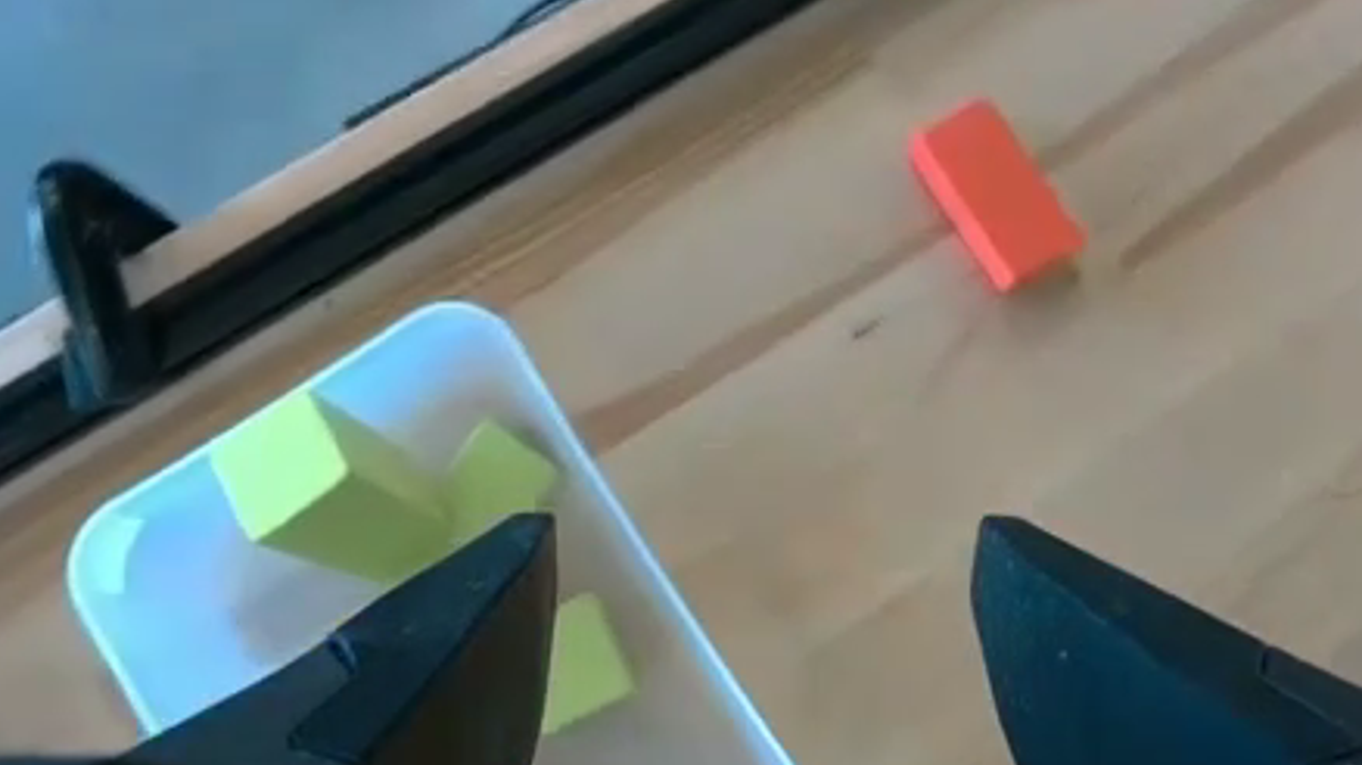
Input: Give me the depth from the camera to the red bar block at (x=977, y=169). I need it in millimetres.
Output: It's about 335 mm away.
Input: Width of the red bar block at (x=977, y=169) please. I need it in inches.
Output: Maybe 1.3 in.
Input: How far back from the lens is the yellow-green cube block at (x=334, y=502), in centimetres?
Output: About 25.2 cm.
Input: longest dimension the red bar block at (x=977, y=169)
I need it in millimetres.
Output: About 61 mm.
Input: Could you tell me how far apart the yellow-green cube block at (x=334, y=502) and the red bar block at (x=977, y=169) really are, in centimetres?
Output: Around 22.7 cm, point to point.
